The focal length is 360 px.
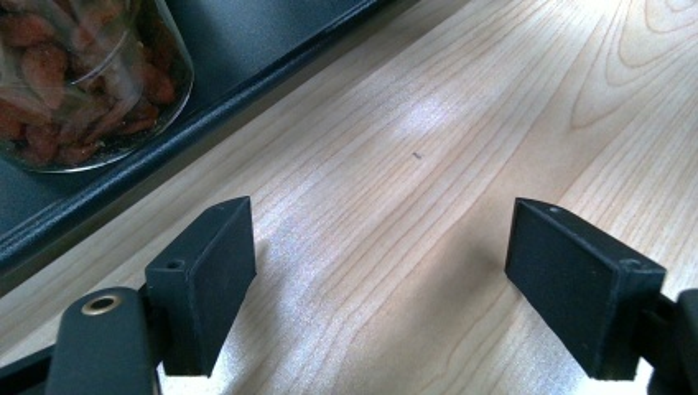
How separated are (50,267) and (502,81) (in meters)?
0.167

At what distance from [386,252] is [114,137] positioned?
0.084m

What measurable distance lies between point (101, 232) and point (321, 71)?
0.096m

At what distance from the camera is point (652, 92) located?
13.7cm

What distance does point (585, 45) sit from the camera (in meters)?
0.151

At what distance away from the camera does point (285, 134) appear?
12.8 cm

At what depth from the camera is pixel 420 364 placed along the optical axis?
0.301ft

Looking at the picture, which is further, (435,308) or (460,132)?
(460,132)

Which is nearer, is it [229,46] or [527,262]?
[527,262]

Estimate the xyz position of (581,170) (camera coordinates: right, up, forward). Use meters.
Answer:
(0.079, 0.009, 0.120)

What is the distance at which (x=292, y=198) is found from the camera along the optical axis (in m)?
0.116

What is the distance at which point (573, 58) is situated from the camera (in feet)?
0.481

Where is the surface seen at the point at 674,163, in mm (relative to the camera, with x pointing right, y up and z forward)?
(111, 12, 121)

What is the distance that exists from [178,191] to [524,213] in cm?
10.2

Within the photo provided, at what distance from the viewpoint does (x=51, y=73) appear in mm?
80

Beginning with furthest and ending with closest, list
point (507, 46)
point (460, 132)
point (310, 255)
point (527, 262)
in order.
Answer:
point (507, 46), point (460, 132), point (310, 255), point (527, 262)

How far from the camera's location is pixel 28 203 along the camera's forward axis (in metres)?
0.101

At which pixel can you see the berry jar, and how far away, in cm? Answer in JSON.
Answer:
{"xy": [84, 74], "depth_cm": 8.4}
